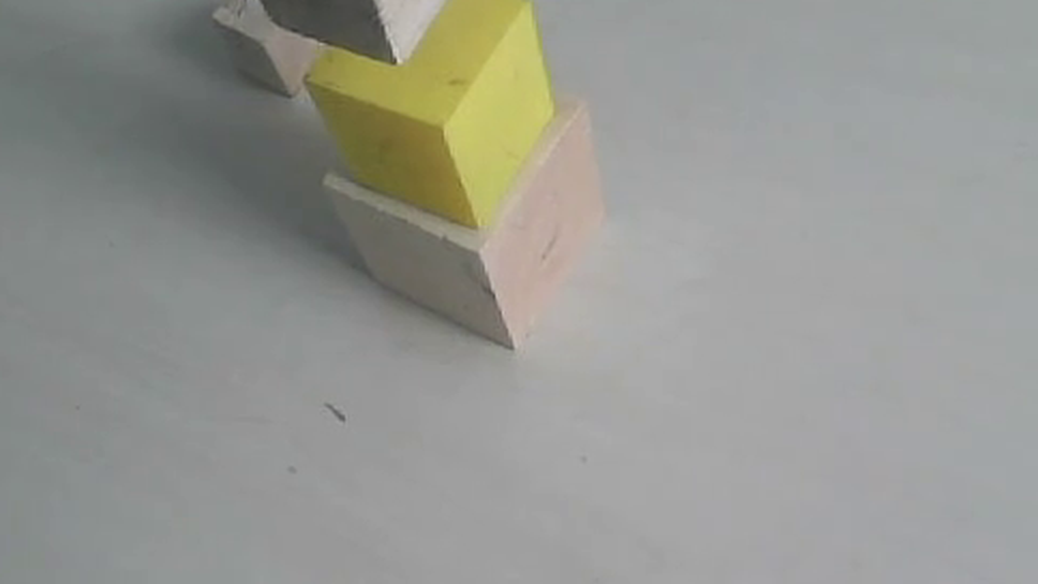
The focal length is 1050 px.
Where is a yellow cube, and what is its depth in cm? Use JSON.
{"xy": [436, 132], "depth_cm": 35.4}
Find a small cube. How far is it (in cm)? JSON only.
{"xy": [483, 278], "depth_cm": 41.7}
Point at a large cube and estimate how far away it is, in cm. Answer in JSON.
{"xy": [369, 3], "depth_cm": 30.7}
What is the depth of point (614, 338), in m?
0.462
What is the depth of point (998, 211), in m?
0.450
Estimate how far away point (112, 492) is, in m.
0.481
